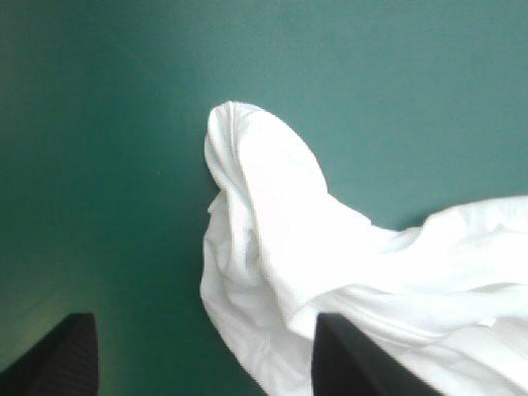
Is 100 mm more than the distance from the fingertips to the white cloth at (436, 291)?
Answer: No.
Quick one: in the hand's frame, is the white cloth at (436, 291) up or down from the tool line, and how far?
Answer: 59 mm down.
